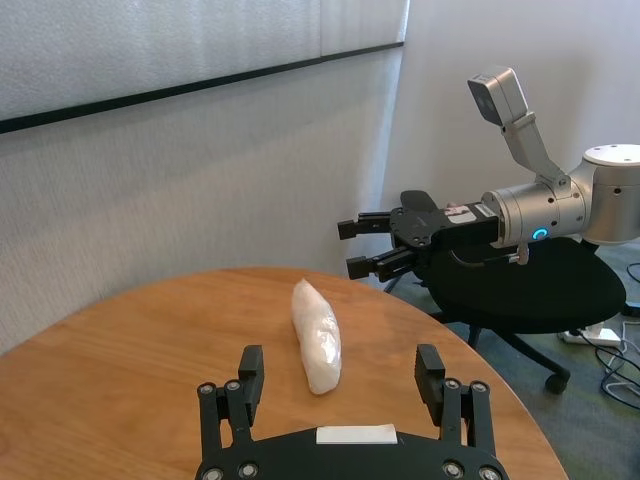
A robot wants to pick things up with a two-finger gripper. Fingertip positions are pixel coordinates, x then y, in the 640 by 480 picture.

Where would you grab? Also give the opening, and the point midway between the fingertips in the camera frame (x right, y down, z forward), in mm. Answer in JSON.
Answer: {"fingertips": [[287, 340], [344, 331]], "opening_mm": 67, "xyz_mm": [1, 105, 448]}

